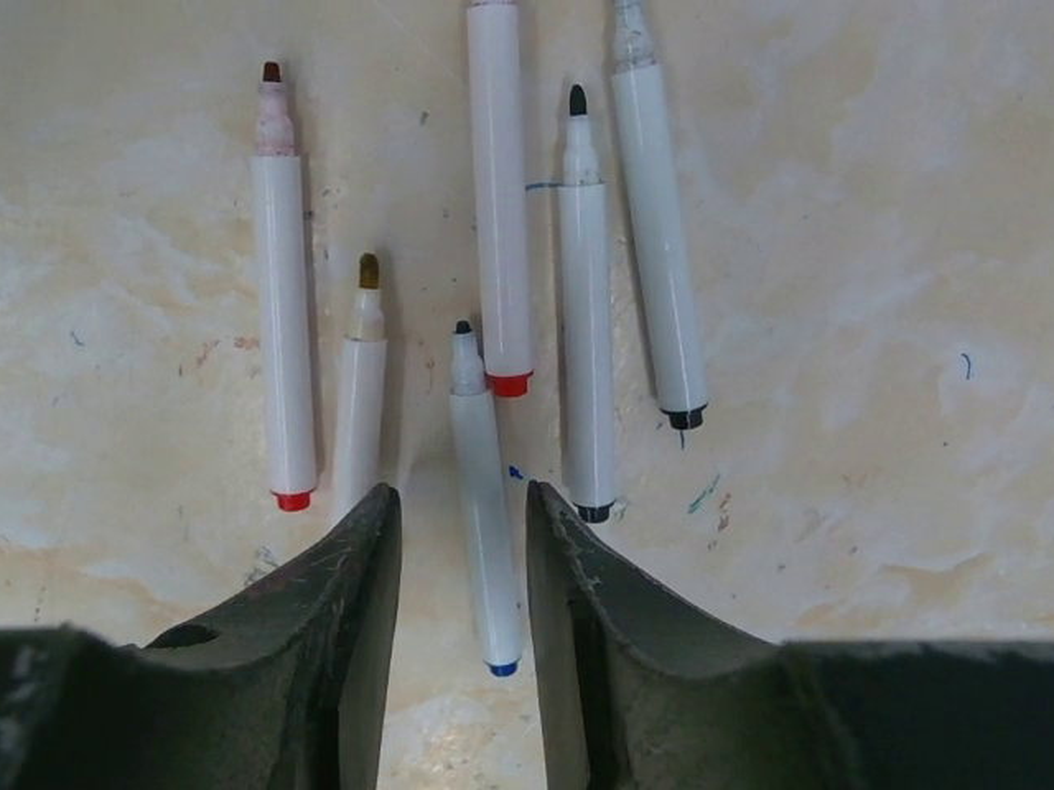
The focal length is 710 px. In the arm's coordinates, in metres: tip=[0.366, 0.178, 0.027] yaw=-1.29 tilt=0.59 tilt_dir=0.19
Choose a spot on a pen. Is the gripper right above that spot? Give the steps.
Pen: pixel (290, 440)
Spot straight below the gripper: (462, 481)
Error right in the image ≈ -0.035 m
Error up in the image ≈ 0.012 m
Image right, in the arm's axes = (cos(yaw), sin(yaw)) = (cos(-1.29), sin(-1.29)) = (0.277, -0.961)
Image up, in the arm's axes = (-sin(yaw), cos(yaw)) = (0.961, 0.277)
Move = error right * image right + error up * image up = -0.035 * (0.277, -0.961) + 0.012 * (0.961, 0.277) = (0.002, 0.037) m
New position = tip + move = (0.366, 0.178) + (0.002, 0.037) = (0.368, 0.215) m
Length of the move = sqrt(0.002^2 + 0.037^2) = 0.037 m
Lined up (within 0.02 m)? 0.037 >= 0.02, so no
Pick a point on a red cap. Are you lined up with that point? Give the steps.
Red cap: pixel (509, 385)
Spot straight below the gripper: (462, 481)
Error right in the image ≈ 0.009 m
Error up in the image ≈ 0.023 m
Image right, in the arm's axes = (cos(yaw), sin(yaw)) = (cos(-1.29), sin(-1.29)) = (0.277, -0.961)
Image up, in the arm's axes = (-sin(yaw), cos(yaw)) = (0.961, 0.277)
Move = error right * image right + error up * image up = 0.009 * (0.277, -0.961) + 0.023 * (0.961, 0.277) = (0.025, -0.002) m
New position = tip + move = (0.366, 0.178) + (0.025, -0.002) = (0.391, 0.176) m
Length of the move = sqrt(0.025^2 + (-0.002)^2) = 0.025 m
Lined up (within 0.02 m)? 0.025 >= 0.02, so no
